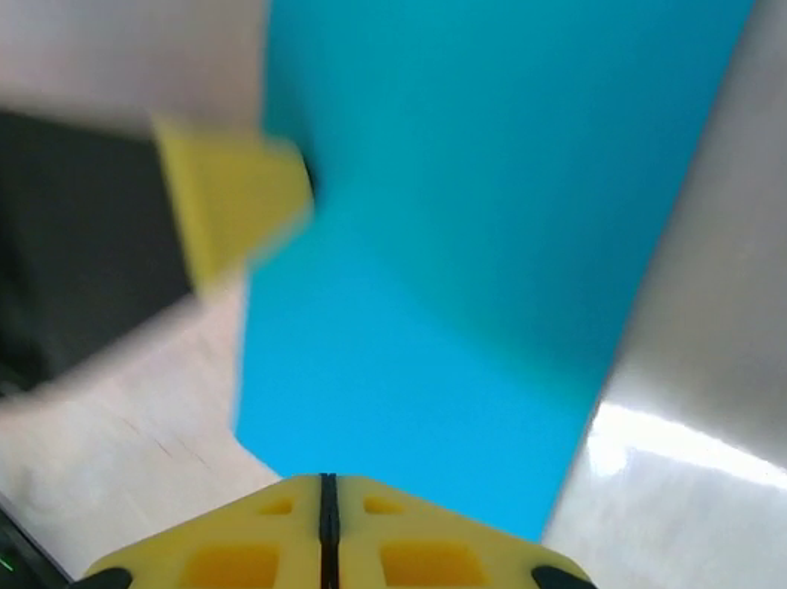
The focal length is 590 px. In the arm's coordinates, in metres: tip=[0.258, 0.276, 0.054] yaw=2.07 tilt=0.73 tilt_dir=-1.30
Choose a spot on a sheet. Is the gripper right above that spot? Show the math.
Sheet: at (491, 194)
Going straight down, the gripper lands at: (476, 391)
Offset right in the image ≈ 0.001 m
Offset up in the image ≈ 0.043 m
Image right, in the arm's axes = (cos(yaw), sin(yaw)) = (cos(2.07), sin(2.07)) = (-0.479, 0.878)
Image up, in the arm's axes = (-sin(yaw), cos(yaw)) = (-0.878, -0.479)
Move = offset right × image right + offset up × image up = 0.001 × (-0.479, 0.878) + 0.043 × (-0.878, -0.479) = (-0.038, -0.020) m
Target = tip + move = (0.258, 0.276) + (-0.038, -0.020) = (0.220, 0.256) m
Length of the move = √((-0.038)² + (-0.020)²) = 0.043 m
Lined up (within 0.02 m)? 0.043 ≥ 0.02, so no
